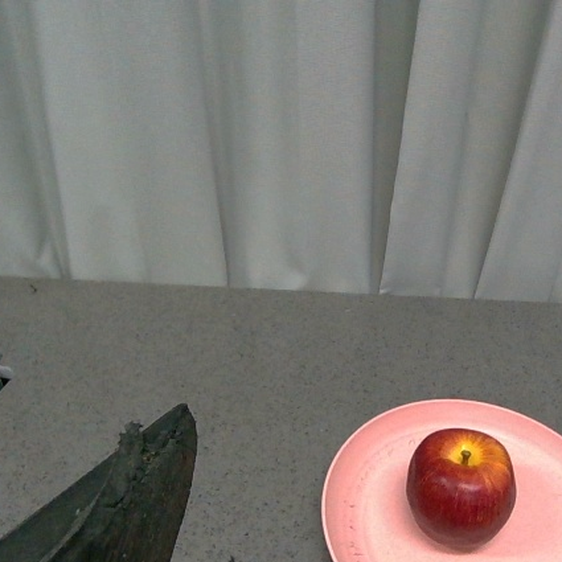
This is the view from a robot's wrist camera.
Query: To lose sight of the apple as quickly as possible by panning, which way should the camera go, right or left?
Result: Left
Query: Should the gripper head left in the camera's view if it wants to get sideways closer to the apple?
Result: No
